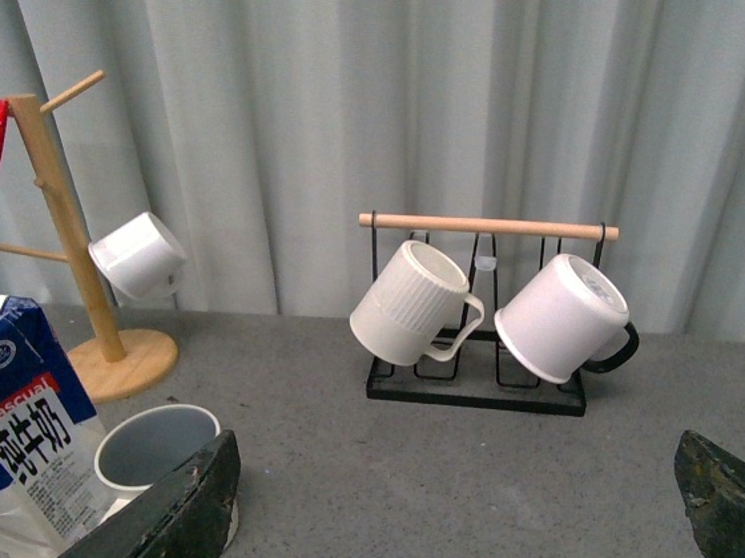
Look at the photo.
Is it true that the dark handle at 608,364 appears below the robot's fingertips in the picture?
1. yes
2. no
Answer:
2
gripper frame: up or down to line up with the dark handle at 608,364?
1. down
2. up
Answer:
1
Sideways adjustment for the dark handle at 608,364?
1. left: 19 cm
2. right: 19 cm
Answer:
2
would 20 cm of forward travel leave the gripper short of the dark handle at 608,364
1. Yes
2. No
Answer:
1
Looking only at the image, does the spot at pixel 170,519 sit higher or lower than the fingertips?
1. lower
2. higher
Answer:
1
